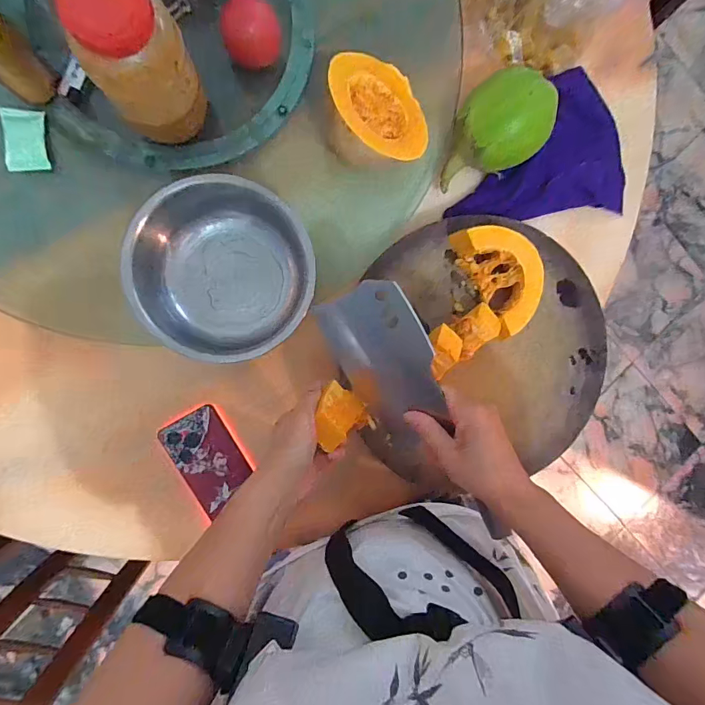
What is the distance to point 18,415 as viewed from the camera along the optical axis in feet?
1.698

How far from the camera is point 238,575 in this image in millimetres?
324

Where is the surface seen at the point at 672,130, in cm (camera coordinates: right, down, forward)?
(109.2, -75.4, 138.3)

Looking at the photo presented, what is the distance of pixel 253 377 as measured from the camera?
1.832 feet

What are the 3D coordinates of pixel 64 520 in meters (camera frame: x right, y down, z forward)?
(-0.355, 0.208, 0.515)

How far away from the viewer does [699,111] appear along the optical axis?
4.504ft

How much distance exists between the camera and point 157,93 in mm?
414

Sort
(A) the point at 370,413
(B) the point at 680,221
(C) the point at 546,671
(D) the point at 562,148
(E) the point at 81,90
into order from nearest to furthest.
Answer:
(C) the point at 546,671, (A) the point at 370,413, (E) the point at 81,90, (D) the point at 562,148, (B) the point at 680,221

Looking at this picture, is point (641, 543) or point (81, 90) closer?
point (81, 90)

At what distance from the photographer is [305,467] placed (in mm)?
389

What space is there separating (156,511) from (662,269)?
165.4 centimetres

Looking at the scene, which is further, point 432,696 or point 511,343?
point 511,343

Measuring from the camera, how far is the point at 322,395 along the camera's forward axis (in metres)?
0.429

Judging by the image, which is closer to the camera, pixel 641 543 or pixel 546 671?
pixel 546 671

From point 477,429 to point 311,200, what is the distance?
1.183 feet

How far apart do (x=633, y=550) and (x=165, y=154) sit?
1.767m

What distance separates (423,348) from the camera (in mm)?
382

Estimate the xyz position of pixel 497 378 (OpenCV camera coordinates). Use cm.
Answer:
(19.2, 3.5, 53.2)

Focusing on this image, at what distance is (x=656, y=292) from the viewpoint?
1394 mm

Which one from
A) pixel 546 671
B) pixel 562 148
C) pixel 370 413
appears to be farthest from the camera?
pixel 562 148

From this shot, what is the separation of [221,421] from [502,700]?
0.436 meters

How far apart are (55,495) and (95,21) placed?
501 millimetres

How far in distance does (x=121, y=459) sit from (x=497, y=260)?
0.549 metres
